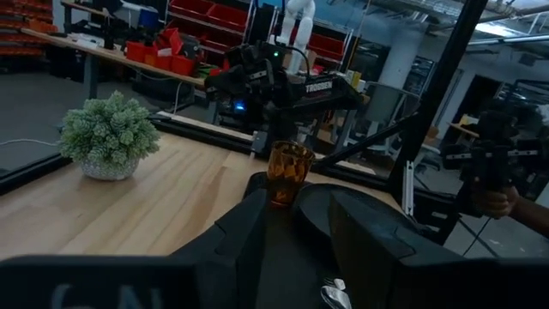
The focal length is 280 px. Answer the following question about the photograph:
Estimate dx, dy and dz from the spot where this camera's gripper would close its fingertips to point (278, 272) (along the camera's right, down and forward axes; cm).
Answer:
(-0.7, 14.4, 28.1)

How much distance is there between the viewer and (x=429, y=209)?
72.0 cm

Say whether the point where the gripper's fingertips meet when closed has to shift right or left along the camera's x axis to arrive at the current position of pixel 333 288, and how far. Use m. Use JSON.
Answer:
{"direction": "right", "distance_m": 0.064}

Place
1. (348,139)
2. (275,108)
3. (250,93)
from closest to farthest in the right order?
(250,93), (275,108), (348,139)

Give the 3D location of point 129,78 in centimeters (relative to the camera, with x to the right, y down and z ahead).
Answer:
(-189.4, -101.1, 354.7)

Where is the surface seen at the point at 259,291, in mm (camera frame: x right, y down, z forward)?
(-21, 170, 350)

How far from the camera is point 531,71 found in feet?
13.646

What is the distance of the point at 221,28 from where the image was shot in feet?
11.884

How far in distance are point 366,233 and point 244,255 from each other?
0.105 feet

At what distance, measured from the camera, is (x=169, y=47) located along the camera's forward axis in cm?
233.8

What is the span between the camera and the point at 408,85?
473.3 cm

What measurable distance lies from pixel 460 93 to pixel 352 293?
5.358 meters

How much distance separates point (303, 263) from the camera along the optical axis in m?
0.420

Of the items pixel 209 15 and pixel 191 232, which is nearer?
pixel 191 232

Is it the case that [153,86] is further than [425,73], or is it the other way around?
[425,73]

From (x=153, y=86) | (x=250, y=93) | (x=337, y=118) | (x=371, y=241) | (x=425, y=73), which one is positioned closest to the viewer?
(x=371, y=241)

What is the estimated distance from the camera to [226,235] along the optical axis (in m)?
0.068

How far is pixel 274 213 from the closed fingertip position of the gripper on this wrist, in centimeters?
42.9

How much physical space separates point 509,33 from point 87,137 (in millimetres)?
5308

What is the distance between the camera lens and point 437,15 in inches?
169.83

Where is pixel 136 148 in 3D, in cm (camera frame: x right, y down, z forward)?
(-22.9, -1.5, 45.5)

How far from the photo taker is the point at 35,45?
386.6 cm

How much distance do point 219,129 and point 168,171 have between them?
0.337m

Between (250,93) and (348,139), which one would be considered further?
(348,139)

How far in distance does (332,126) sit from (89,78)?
2673 mm

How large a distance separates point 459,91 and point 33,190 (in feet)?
17.451

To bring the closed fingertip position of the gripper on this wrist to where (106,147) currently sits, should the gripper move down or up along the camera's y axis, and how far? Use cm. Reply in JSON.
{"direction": "up", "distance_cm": 3.4}
